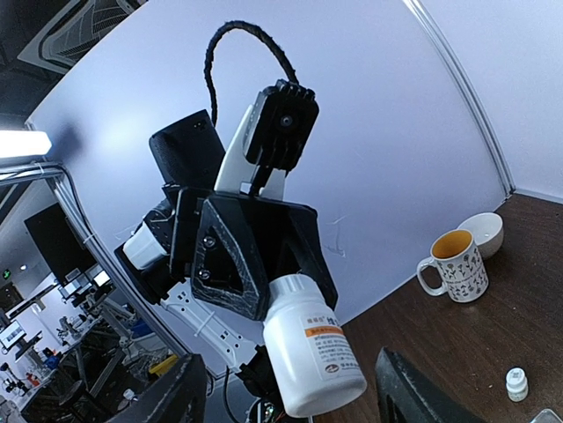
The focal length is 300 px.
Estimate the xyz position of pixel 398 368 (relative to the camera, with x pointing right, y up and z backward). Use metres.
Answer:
(0.035, -0.049, -0.078)

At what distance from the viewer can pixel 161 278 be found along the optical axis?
19.41 inches

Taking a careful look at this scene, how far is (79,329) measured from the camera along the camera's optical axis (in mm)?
3076

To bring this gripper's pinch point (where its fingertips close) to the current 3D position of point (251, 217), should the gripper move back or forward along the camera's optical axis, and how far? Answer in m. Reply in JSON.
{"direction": "forward", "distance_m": 0.090}

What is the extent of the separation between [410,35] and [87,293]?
447.9 centimetres

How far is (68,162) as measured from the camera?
0.624 metres

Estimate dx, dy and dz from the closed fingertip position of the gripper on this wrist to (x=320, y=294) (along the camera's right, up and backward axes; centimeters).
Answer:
(1.4, 1.7, -3.6)

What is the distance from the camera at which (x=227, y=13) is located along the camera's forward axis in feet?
1.919

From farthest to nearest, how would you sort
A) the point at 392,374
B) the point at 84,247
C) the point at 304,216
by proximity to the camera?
the point at 84,247
the point at 304,216
the point at 392,374

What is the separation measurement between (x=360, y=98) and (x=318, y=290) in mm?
610

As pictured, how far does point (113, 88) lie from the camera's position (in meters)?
0.598

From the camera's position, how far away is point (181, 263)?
7.63 inches

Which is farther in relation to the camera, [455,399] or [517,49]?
[517,49]

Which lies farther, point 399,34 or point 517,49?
point 399,34

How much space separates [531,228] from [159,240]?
70.7cm

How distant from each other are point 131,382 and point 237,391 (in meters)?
3.284

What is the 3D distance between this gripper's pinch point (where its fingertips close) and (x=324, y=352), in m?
0.014

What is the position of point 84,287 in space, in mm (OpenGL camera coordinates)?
(-2869, -1116, -3483)

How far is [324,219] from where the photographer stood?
27.15 inches

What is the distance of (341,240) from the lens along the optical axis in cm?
70.0

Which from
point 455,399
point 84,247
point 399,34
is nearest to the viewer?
point 455,399

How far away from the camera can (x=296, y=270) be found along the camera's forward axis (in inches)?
7.07

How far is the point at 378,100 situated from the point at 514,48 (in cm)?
34.2

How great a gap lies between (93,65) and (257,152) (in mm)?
693

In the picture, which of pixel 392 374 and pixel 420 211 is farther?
pixel 420 211

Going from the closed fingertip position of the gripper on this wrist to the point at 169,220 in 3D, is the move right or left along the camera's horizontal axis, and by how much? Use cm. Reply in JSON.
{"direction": "left", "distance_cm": 12.4}

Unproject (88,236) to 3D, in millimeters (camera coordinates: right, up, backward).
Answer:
(-503, -70, -646)
